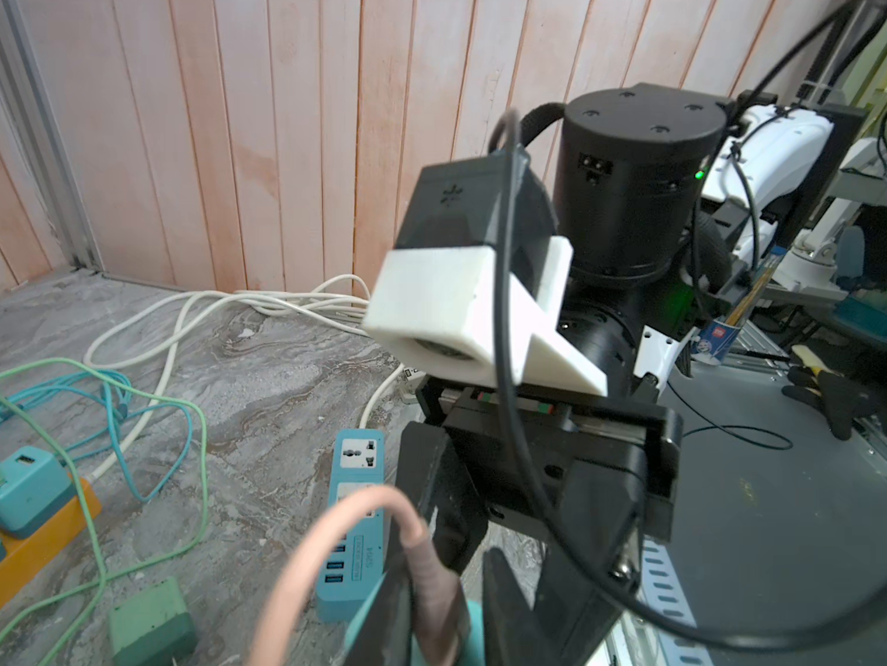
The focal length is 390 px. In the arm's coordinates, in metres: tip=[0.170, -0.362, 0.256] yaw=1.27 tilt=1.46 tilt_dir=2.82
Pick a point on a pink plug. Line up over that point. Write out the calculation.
Pink plug: pixel (431, 590)
Spot straight below the gripper: (449, 564)
Error right in the picture ≈ -0.005 m
Error up in the picture ≈ -0.009 m
Picture right, in the arm's axes = (cos(yaw), sin(yaw)) = (cos(1.27), sin(1.27)) = (0.296, 0.955)
Picture up, in the arm's axes = (-sin(yaw), cos(yaw)) = (-0.955, 0.296)
Move = error right · picture right + error up · picture up = -0.005 · (0.296, 0.955) + (-0.009) · (-0.955, 0.296) = (0.007, -0.007) m
New position = tip + move = (0.170, -0.362) + (0.007, -0.007) = (0.177, -0.369) m
Distance to move = √(0.007² + (-0.007)²) = 0.010 m
Lined up already (within 0.02 m)? 0.010 < 0.02, so yes
